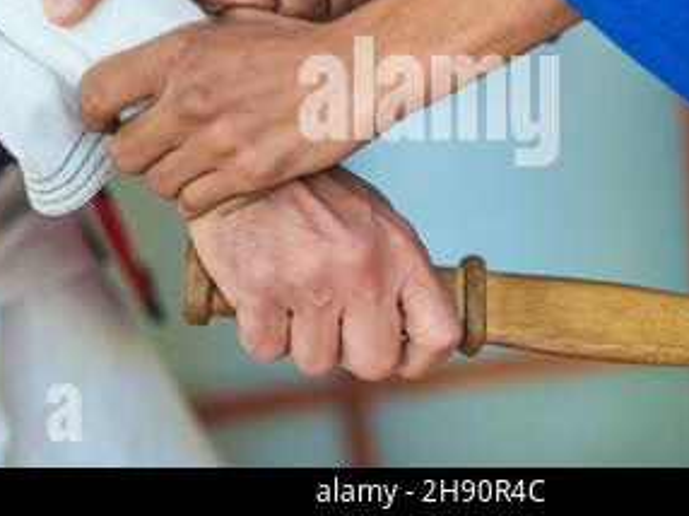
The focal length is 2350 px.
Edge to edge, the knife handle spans 4.1 centimetres.
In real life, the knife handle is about 14.5 centimetres long.
